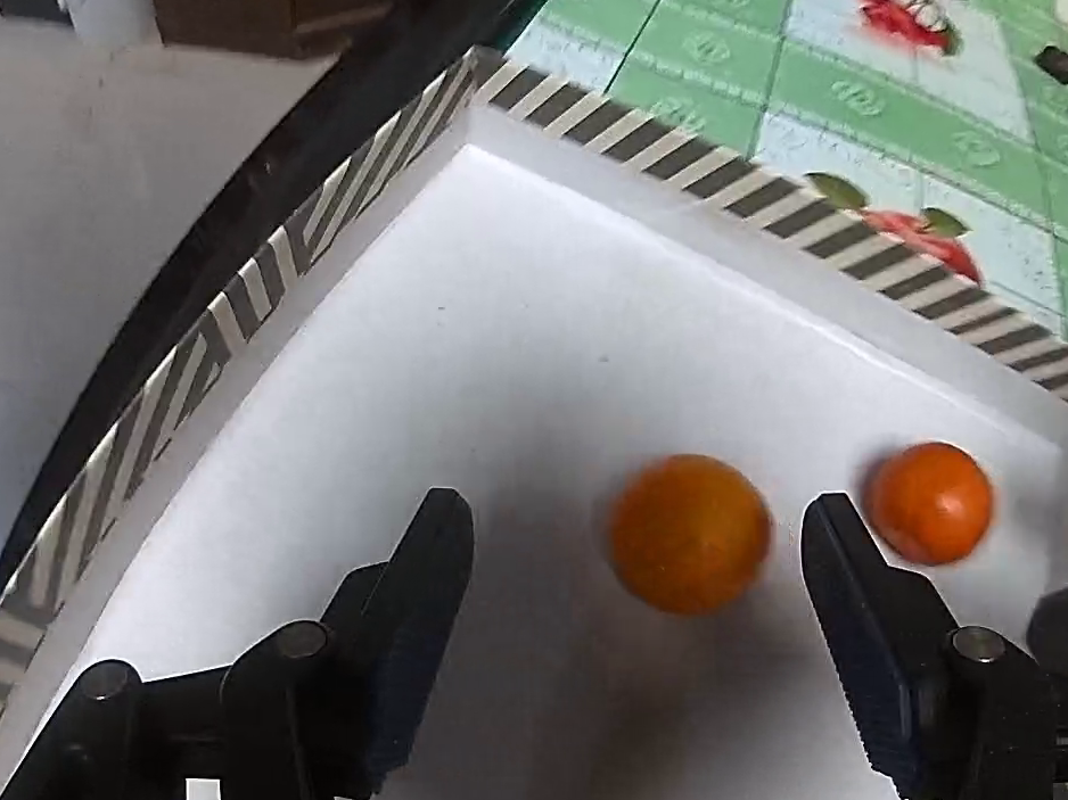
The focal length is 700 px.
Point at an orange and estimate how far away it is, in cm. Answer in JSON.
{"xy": [690, 529], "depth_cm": 14.0}
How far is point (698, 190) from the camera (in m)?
0.194
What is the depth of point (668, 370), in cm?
18.7
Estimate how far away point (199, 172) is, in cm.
109.9
